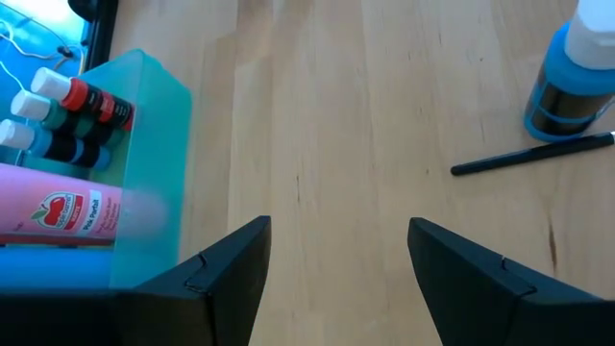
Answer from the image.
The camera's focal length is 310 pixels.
Prompt: The spot at pixel (x=595, y=37) or the spot at pixel (x=528, y=16): which one is nearer the camera?
Response: The spot at pixel (x=595, y=37)

Prompt: What distance separates the spot at pixel (x=73, y=134) from the camera? A rough figure will do.
Response: 349 millimetres

Prompt: Relative to the camera, is the spot at pixel (x=161, y=254) farther off than the spot at pixel (x=377, y=207)? (Y/N)
Response: Y

